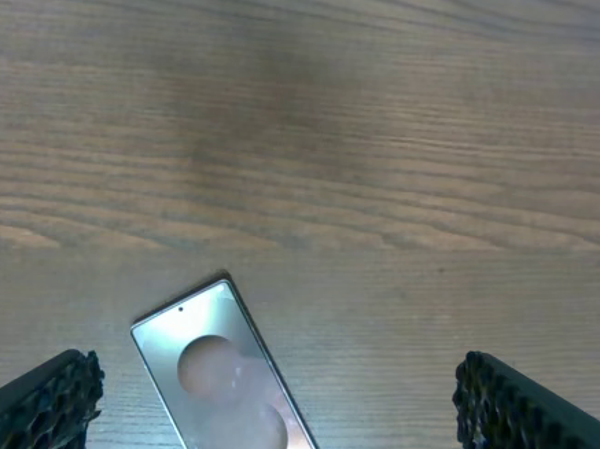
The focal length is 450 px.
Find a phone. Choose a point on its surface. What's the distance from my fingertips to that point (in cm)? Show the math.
Where the fingertips would meet: pixel (275, 378), depth ≈ 9.5 cm
Phone: pixel (231, 409), depth ≈ 31.4 cm
Ahead = object depth - fingertip depth = 31.4 - 9.5 = 21.9 cm
Right of the fingertips ≈ -3.3 cm
Down from the fingertips ≈ 10.0 cm
Distance = sqrt(ahead^2 + right^2 + down^2) = sqrt(21.9^2 + (-3.3)^2 + 10.0^2) = 24.3 cm
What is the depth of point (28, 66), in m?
0.34
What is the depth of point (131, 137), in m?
0.34
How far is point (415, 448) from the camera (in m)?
0.33
